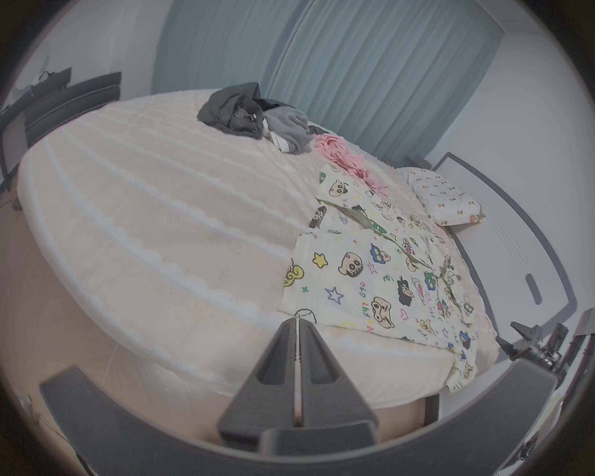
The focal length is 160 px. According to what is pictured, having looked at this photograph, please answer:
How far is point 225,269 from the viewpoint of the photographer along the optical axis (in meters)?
0.158

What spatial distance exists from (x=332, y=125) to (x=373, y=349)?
67.11 inches

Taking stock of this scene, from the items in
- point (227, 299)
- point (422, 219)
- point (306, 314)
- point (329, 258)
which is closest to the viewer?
point (227, 299)

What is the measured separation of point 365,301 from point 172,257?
0.242m

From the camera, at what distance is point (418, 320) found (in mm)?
220

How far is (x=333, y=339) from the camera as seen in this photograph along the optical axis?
6.11 inches

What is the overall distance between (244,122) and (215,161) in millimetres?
215

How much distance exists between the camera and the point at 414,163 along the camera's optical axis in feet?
4.077

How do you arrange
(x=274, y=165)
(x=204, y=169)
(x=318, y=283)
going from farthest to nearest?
(x=274, y=165) > (x=204, y=169) > (x=318, y=283)

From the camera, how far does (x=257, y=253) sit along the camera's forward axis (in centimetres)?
18.5

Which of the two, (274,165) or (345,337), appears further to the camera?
(274,165)

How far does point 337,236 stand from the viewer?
249mm

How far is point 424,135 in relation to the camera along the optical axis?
1.186 metres

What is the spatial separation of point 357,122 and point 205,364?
1798 mm

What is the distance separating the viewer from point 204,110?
0.364 meters

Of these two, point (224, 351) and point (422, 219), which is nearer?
point (224, 351)

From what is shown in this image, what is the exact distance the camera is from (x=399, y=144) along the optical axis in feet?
4.402

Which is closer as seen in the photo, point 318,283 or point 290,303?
point 290,303

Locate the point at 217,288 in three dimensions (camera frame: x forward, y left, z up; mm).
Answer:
(144, 78, -49)

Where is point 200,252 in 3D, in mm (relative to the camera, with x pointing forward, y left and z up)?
(157, 104, -15)

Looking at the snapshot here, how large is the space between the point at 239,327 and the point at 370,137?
1.809 m

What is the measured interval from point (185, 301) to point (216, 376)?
74 mm

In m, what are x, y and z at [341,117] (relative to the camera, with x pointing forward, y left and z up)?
(1.260, -0.418, 1.126)
